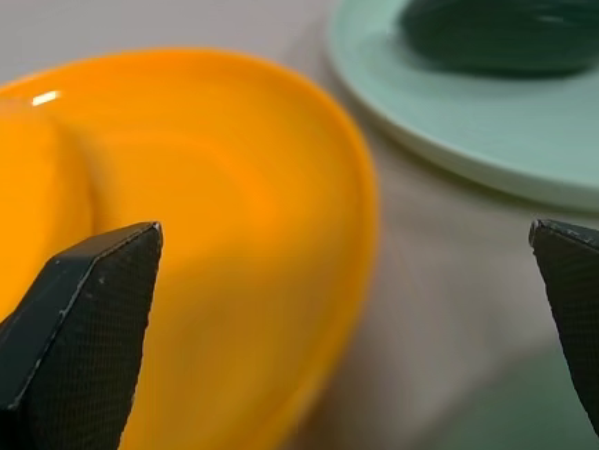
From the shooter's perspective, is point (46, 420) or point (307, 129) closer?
point (46, 420)

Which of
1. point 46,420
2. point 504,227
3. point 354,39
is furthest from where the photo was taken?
point 354,39

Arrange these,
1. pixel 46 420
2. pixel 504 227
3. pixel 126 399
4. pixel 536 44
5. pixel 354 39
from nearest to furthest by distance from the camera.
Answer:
pixel 46 420
pixel 126 399
pixel 504 227
pixel 536 44
pixel 354 39

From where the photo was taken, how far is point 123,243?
3.40 inches

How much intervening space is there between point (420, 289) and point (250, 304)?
0.150 ft

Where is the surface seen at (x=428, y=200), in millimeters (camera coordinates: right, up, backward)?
(40, 8, -166)

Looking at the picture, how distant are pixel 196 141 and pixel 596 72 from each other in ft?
0.49

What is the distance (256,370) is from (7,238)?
0.08 metres

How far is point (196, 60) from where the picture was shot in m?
0.23

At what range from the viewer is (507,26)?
17.9cm

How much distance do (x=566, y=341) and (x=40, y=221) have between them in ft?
0.47

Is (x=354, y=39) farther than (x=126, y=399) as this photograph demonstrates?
Yes

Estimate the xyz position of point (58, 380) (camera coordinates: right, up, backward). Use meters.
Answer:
(-0.028, -0.018, -0.064)

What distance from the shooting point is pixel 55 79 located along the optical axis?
23.8 centimetres

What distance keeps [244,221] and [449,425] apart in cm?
8.6

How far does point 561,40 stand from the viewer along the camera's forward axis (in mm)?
178

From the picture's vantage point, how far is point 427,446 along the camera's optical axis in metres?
0.12

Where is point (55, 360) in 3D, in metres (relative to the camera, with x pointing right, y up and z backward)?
(-0.028, -0.016, -0.063)

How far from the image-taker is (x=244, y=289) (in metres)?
0.15

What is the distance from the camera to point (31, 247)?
155 mm

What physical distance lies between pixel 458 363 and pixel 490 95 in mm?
104

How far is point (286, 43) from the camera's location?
0.799 ft
